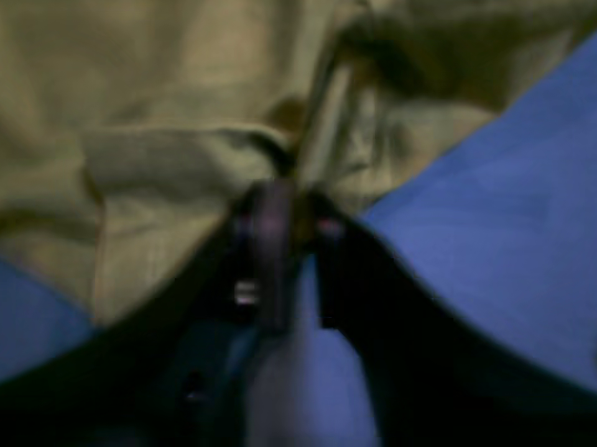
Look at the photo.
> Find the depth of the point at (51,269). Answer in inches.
4.9in.
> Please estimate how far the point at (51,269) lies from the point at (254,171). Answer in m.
Best guess: 0.085m.
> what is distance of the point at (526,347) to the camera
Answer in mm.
Approximately 119mm.
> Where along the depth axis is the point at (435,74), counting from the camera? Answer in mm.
106mm, roughly.
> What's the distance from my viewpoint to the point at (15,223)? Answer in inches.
The point at (15,223) sits about 4.8in away.
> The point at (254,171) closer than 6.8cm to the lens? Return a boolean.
False
